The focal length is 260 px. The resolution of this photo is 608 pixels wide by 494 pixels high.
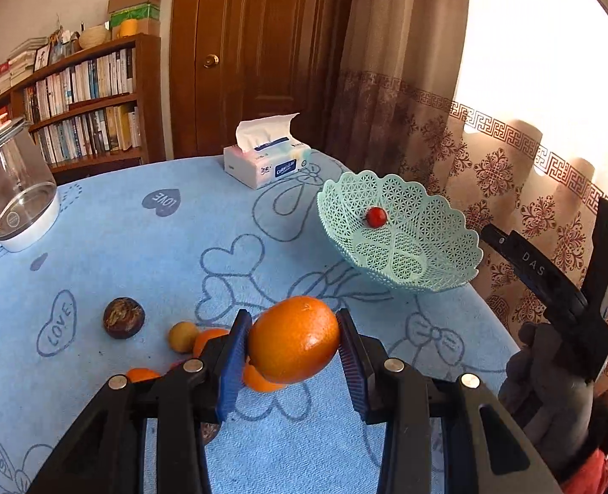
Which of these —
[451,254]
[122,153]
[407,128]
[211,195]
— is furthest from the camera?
[122,153]

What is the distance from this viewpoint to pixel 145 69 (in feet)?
2.410

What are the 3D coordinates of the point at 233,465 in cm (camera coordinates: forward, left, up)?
(13.1, 4.8, -15.3)

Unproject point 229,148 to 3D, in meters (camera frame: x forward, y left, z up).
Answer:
(0.399, 0.123, 0.164)

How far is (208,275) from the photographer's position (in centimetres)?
25.7

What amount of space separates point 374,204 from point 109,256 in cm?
36.2

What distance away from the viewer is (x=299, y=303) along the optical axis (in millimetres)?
104

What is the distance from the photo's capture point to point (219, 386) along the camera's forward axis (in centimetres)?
6.6

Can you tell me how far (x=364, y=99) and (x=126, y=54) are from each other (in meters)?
0.976

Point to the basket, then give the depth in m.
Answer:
(423, 257), 0.323 m

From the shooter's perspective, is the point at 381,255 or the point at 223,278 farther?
the point at 381,255

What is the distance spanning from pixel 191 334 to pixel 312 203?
25.2 centimetres

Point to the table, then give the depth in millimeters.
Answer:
[135,245], 269 millimeters

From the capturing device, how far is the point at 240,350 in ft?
0.295

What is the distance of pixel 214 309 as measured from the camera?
0.230m

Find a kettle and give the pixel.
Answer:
[12, 193]

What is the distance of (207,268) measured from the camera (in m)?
0.263

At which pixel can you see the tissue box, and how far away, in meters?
(268, 169), 0.388 meters

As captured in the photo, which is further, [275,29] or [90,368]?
[275,29]

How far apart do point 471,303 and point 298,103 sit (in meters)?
1.173

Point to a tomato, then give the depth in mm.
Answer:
[377, 217], 341 mm

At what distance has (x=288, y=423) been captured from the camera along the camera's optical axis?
0.537 ft
